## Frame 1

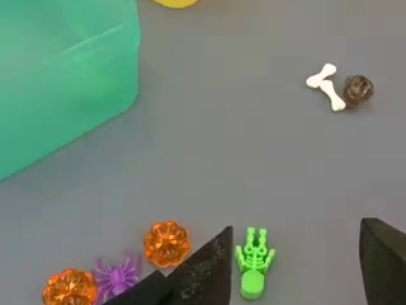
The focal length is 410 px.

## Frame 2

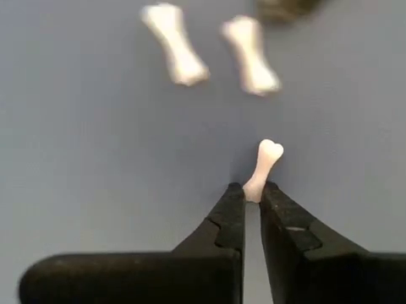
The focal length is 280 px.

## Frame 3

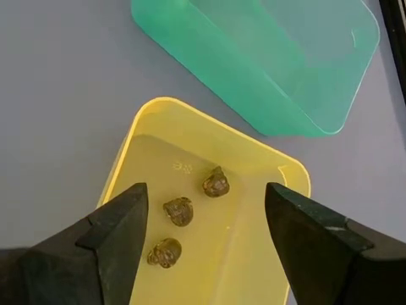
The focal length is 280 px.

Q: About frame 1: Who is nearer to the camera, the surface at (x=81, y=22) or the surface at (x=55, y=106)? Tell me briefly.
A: The surface at (x=55, y=106), it seems.
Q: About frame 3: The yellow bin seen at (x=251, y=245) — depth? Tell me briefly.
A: Around 20.9cm.
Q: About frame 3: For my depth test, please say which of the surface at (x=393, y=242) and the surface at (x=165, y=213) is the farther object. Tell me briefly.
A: The surface at (x=165, y=213) is deeper.
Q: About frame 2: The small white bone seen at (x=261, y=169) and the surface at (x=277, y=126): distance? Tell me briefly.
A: It's about 1.7cm.
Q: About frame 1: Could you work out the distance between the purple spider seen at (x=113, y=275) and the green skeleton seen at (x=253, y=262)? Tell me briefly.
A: About 6.8cm apart.
